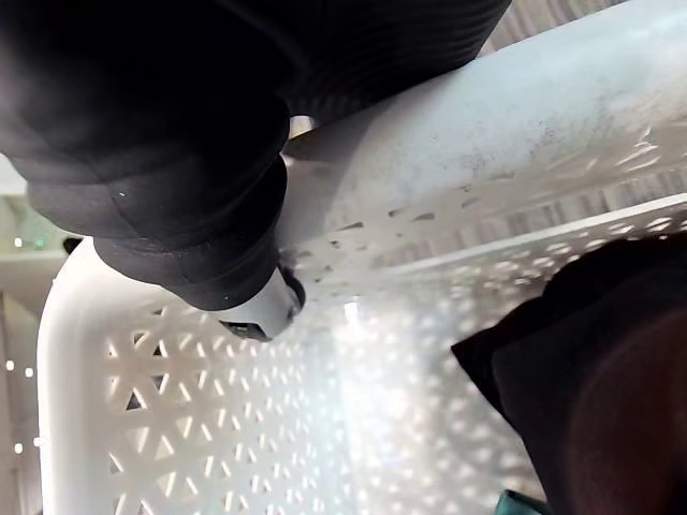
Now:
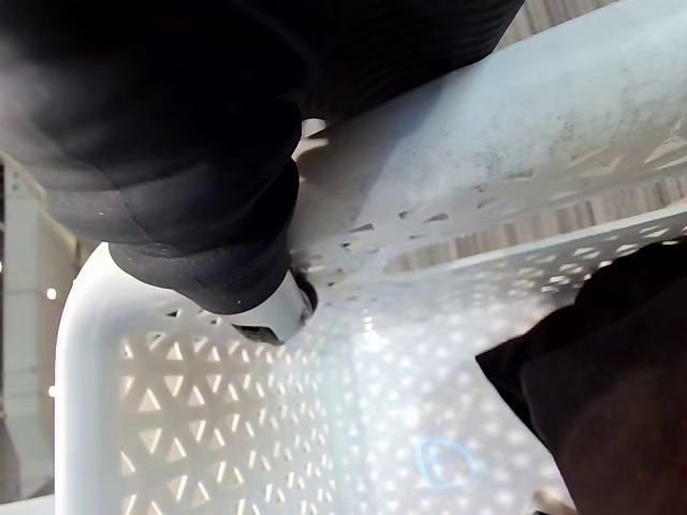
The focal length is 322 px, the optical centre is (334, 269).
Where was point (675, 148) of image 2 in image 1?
moved
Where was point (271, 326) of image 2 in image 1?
on the gripper
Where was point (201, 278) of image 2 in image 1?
on the gripper
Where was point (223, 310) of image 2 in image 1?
on the gripper
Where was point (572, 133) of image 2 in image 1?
moved
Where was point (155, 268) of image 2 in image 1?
on the gripper
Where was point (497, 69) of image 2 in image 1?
moved
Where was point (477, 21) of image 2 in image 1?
on the gripper
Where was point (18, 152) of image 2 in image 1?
on the gripper
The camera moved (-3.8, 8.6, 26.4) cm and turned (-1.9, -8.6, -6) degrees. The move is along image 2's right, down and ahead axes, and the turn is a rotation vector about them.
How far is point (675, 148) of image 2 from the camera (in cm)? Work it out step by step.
In image 1: it moved, so can't triangulate
Depth: about 8.0 cm
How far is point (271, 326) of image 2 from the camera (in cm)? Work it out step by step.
In image 1: it moves with the camera, so can't triangulate
Depth: about 10.1 cm
